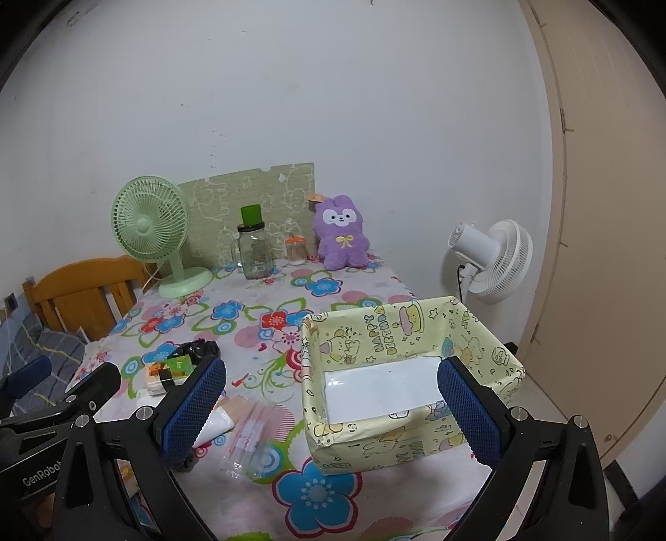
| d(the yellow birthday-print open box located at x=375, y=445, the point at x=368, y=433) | 1.1 inches |
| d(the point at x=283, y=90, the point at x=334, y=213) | 16.0 inches |
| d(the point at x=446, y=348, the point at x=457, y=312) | 2.1 inches |
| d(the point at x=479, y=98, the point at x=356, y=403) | 40.1 inches |
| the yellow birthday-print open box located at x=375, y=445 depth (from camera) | 6.7 inches |
